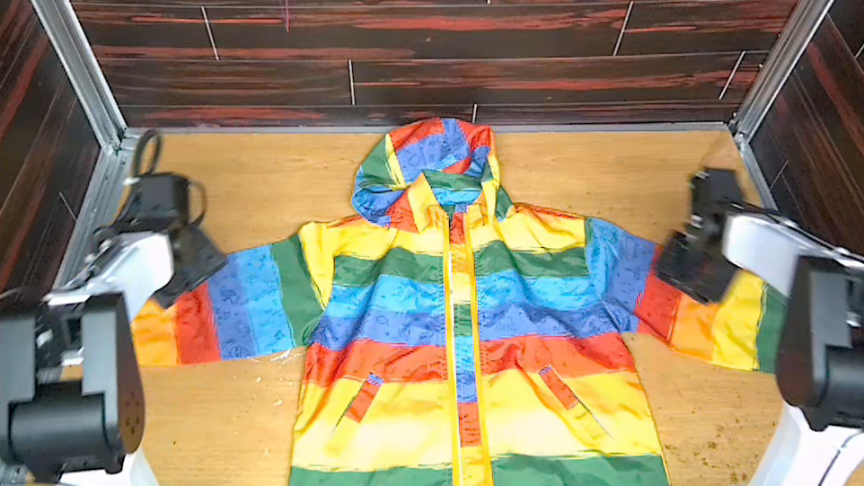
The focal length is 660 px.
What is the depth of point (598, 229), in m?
1.063
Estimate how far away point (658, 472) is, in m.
0.843
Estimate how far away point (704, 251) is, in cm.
80.0
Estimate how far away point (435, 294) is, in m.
1.007
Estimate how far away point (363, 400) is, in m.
0.903
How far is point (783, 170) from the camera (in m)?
1.145
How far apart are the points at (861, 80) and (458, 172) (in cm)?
60.4
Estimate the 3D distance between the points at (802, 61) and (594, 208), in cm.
42.3
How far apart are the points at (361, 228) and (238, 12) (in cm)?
39.7
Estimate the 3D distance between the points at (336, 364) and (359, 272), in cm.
15.6
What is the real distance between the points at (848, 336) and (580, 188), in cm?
63.7
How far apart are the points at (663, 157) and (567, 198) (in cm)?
21.1
